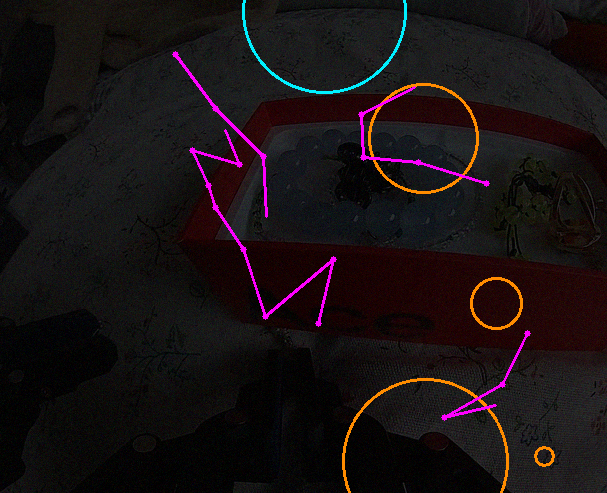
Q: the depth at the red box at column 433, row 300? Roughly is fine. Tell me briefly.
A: About 8 centimeters from the camera.
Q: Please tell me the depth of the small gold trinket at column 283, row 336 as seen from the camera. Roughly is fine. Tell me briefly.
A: About 12 centimeters from the camera.
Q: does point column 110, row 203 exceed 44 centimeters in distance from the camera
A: no
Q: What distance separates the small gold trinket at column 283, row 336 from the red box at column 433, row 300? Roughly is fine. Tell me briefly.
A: Just about 7 centimeters.
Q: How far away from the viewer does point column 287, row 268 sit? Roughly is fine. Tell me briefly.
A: I'd say 8 centimeters.
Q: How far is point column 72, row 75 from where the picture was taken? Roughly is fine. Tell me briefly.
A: Somewhere near 51 centimeters.
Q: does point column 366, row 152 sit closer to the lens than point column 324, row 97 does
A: yes
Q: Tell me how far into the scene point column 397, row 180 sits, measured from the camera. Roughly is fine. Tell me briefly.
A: Roughly 11 centimeters from the viewpoint.
